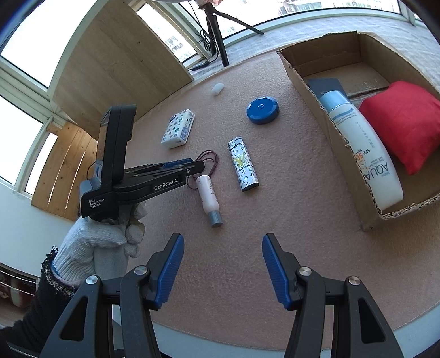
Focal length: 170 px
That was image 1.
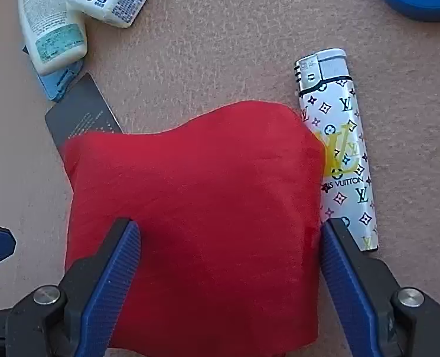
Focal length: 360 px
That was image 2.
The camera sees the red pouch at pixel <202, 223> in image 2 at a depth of 11.6 centimetres.
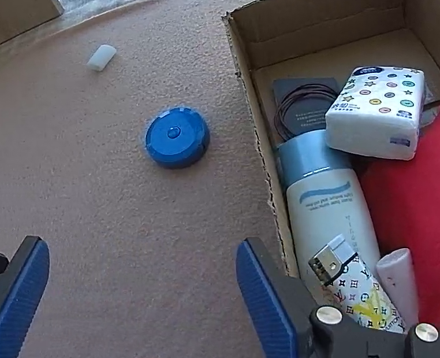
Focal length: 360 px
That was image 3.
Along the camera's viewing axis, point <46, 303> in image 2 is 7.6 centimetres out.
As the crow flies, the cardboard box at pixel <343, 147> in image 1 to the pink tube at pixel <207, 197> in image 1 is 16.4 centimetres.
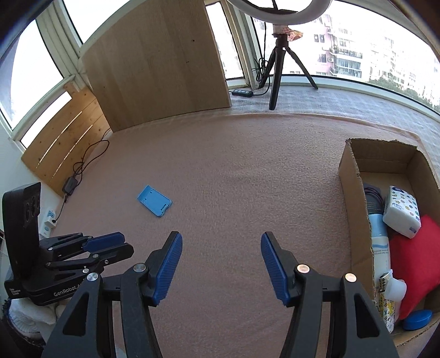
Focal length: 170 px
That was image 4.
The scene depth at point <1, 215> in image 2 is 25.5 centimetres.
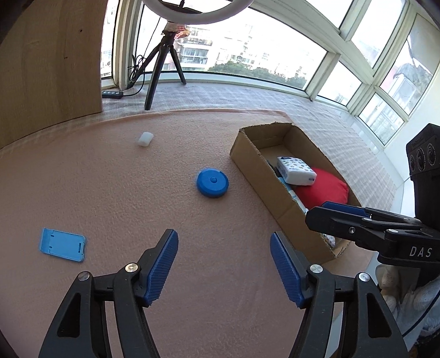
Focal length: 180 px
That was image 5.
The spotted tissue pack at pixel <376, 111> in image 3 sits 17.7 centimetres from the camera.
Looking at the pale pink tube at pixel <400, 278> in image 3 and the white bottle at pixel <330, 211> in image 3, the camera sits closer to the pale pink tube.
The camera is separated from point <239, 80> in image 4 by 47.0 centimetres.
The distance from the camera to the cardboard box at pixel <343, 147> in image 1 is 11.4 centimetres.
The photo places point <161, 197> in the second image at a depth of 12.2 centimetres.
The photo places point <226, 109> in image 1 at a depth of 30.4 centimetres.
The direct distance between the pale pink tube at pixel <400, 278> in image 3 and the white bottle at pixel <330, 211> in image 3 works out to 5.5 centimetres.
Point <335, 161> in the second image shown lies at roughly 13.2 centimetres from the camera.
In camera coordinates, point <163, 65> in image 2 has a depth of 19.0 centimetres.
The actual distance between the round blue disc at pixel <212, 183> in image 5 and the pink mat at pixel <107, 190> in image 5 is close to 16.3 centimetres.
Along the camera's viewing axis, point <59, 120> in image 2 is 22.7 centimetres out.
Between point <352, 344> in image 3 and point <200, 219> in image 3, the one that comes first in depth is point <352, 344> in image 3.
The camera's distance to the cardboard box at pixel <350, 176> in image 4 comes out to 16.5 centimetres.
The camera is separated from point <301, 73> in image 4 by 39.4 centimetres.
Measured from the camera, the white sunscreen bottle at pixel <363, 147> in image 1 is 12.0 centimetres away.
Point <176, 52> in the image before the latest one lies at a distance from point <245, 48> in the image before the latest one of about 18.6 centimetres.
